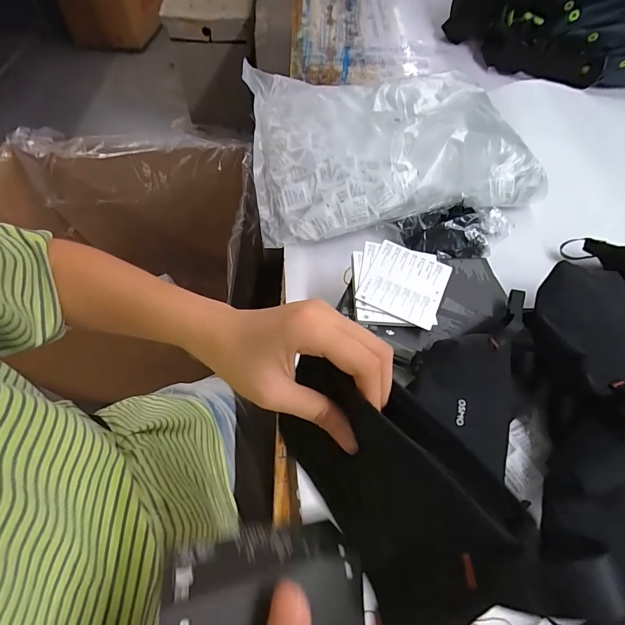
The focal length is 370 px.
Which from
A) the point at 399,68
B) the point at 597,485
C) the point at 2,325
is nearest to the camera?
the point at 2,325

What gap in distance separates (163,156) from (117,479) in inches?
32.90

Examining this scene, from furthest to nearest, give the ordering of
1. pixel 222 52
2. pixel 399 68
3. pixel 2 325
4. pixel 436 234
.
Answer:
1. pixel 222 52
2. pixel 399 68
3. pixel 436 234
4. pixel 2 325

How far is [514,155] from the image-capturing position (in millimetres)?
585

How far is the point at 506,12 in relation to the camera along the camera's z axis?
954 millimetres

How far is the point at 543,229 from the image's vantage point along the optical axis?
1.226 metres

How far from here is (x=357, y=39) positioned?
101.4cm

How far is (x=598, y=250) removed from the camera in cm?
54.9

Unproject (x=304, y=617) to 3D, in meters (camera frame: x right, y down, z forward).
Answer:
(-0.003, 0.124, 0.148)

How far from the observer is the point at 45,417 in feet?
0.778

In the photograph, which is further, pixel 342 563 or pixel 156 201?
pixel 156 201

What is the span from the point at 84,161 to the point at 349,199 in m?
0.720

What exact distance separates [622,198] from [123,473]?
1461 millimetres

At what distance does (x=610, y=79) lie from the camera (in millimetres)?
872

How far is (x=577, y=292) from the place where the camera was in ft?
1.498

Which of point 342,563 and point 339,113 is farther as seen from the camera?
point 339,113

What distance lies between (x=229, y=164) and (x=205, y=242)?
21.3 centimetres

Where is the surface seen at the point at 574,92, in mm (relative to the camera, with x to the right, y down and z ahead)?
(641, -536, 891)

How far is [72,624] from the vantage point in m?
0.222

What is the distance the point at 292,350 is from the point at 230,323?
2.21 inches

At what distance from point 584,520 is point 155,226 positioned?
1021 millimetres

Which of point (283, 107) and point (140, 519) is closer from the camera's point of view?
point (140, 519)

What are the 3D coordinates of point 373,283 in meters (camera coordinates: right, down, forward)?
(0.072, -0.034, 0.428)
